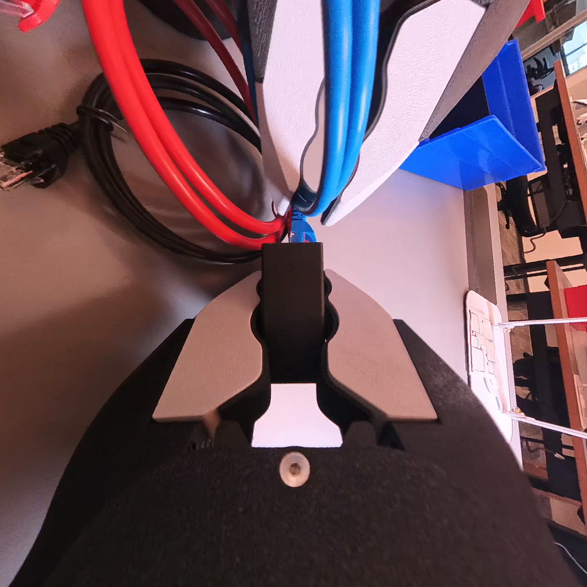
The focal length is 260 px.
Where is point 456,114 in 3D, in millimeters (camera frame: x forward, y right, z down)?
(344, 223, -244)

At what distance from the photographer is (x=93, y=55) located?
130mm

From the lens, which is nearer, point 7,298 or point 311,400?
point 7,298

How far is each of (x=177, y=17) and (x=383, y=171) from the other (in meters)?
0.16

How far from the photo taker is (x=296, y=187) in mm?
117

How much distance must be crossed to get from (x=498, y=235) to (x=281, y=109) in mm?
643

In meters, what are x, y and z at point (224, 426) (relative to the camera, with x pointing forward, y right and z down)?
(0.060, -0.016, 0.031)

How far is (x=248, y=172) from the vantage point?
179 millimetres

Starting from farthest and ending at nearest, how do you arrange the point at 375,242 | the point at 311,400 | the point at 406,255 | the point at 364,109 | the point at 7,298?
the point at 406,255, the point at 375,242, the point at 311,400, the point at 7,298, the point at 364,109

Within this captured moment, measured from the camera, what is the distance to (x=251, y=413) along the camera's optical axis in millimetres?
73

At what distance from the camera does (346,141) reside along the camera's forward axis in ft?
0.27

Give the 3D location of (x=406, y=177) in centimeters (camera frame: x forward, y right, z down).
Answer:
(32.5, 14.5, -14.9)

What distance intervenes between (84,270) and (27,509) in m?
0.09

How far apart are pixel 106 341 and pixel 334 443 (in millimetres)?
167

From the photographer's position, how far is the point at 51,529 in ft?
0.15

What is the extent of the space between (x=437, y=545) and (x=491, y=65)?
2.068 feet

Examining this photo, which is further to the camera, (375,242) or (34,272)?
(375,242)

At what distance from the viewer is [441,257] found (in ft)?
1.18

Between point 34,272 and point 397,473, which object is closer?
point 397,473

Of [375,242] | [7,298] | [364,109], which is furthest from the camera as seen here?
[375,242]

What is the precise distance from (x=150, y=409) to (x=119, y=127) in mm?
140

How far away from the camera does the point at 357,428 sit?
0.195 feet

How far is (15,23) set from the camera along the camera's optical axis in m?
0.11
